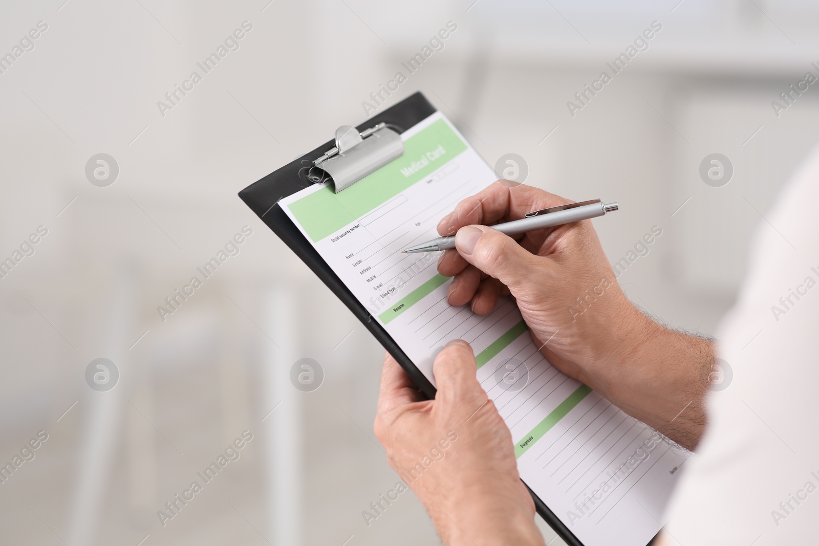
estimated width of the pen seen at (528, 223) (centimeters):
1
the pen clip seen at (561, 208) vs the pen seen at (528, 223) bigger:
pen
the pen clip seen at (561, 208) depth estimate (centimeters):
37
